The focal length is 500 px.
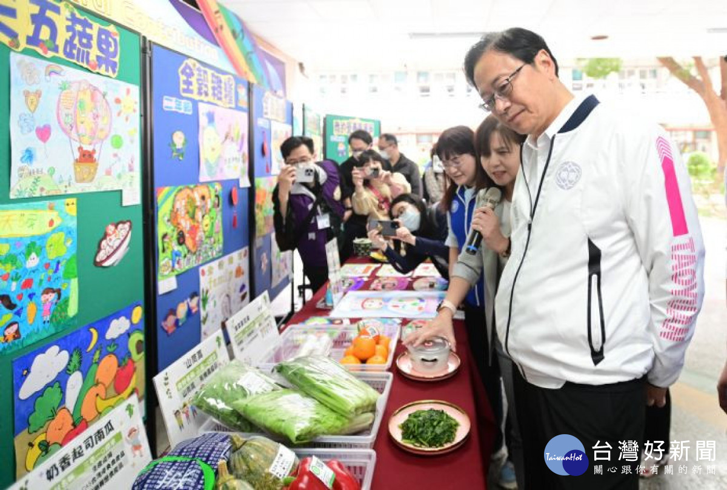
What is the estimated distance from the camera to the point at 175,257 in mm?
2709

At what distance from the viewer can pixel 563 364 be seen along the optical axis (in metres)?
1.06

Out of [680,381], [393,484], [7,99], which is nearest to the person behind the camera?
[393,484]

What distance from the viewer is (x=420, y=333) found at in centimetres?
153

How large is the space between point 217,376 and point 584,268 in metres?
0.88

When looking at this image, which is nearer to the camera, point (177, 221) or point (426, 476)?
point (426, 476)

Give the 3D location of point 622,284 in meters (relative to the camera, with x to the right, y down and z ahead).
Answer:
(0.53, 0.08, 1.03)

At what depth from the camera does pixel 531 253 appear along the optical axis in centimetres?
111

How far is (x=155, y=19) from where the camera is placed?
340cm

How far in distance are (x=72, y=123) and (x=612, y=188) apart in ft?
6.18

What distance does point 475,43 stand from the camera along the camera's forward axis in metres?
1.19

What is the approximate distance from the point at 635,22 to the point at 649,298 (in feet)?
19.1

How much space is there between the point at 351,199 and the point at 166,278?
1.61 metres

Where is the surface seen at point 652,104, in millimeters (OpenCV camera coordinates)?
(6147, -2993, 10617)

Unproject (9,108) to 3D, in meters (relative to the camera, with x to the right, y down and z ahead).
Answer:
(-1.16, -0.45, 1.63)

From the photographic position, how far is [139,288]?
94.7 inches

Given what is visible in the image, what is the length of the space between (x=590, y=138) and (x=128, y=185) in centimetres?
198

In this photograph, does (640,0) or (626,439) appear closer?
(626,439)

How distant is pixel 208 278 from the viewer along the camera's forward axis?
3.12 meters

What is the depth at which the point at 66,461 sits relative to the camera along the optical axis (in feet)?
2.86

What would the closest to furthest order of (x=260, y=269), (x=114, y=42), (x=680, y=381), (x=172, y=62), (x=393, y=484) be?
(x=393, y=484)
(x=114, y=42)
(x=172, y=62)
(x=680, y=381)
(x=260, y=269)

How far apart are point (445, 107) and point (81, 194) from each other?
935 cm

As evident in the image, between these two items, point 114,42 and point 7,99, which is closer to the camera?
point 7,99
